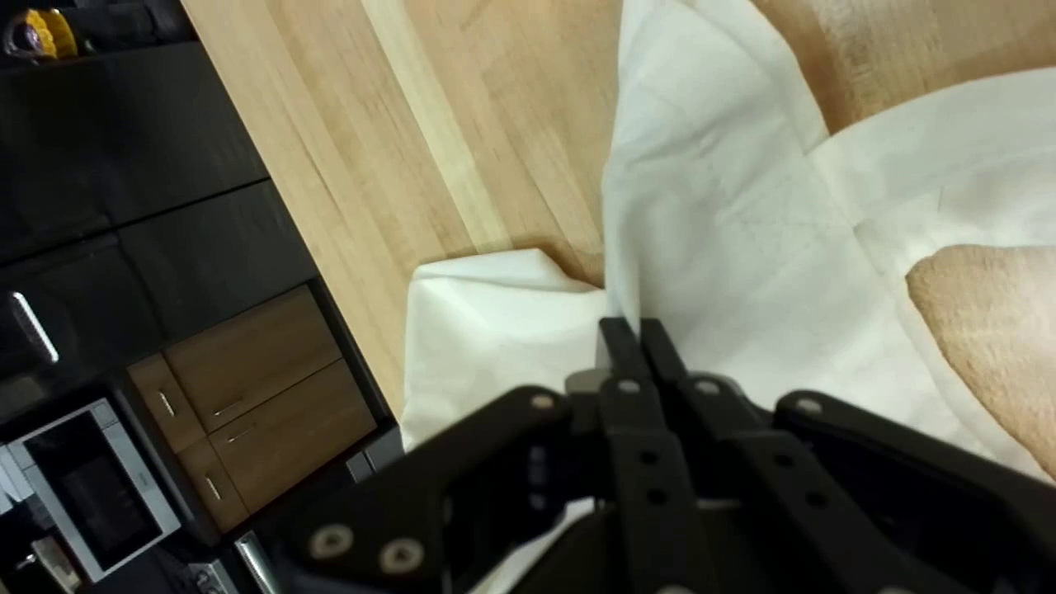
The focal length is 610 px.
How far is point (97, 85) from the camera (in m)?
1.870
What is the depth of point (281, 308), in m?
2.432
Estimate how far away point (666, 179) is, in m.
0.211
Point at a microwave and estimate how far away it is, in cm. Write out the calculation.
Location: (78, 460)
Edges: (54, 421), (137, 555)
Apparent span = sqrt((137 - 54)^2 + (555 - 421)^2) = 158 px
Real span: about 55.0 cm
Distance from the camera = focal length * real span / apparent span = 610 * 55.0 / 158 = 212.3 cm
